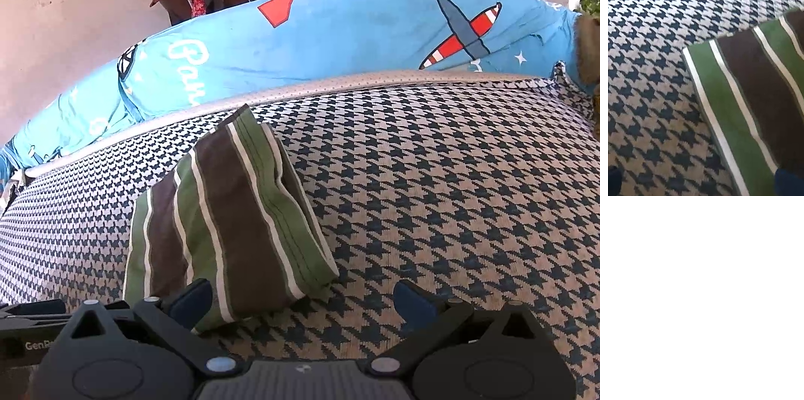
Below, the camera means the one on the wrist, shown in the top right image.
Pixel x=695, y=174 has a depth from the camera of 7.8 inches.
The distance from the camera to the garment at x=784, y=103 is 8.6 inches.
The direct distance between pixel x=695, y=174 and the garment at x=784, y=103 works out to 4.0 inches.
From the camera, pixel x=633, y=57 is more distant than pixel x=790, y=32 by 1.5 inches.
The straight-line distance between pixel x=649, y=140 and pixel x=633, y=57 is 4.6 inches.
